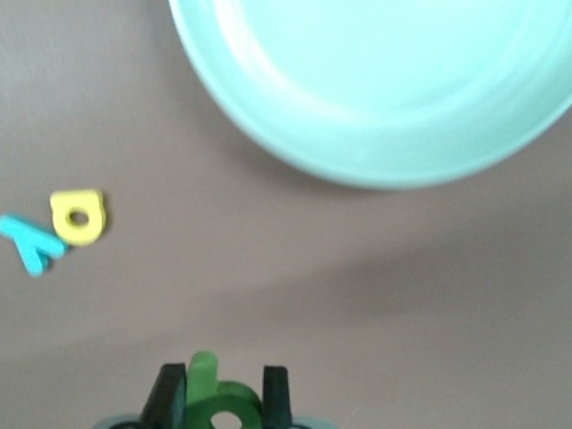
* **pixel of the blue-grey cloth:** Not found.
* **can see the dark green letter:** Yes.
* **point (348, 138) compared to point (77, 389), nearer:** Point (348, 138).
